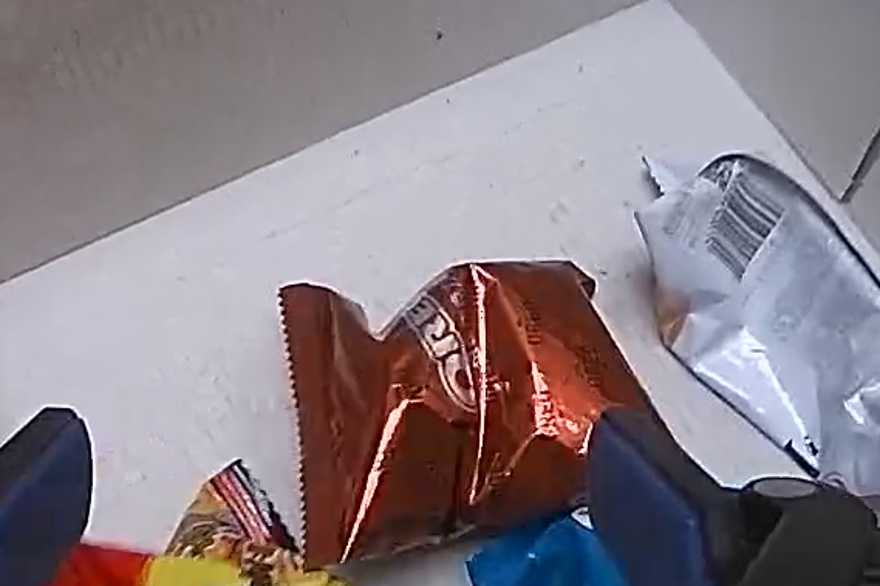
The side of the image the silver packet @ (x=803, y=331) must move toward to reach the white cardboard box @ (x=293, y=6) is the left.
For the white cardboard box @ (x=293, y=6) to get to the brown foil packet @ (x=447, y=408), it must be dragged across the image to the right.
the on-screen vertical direction for getting the silver packet @ (x=803, y=331) to the white cardboard box @ (x=293, y=6) is up
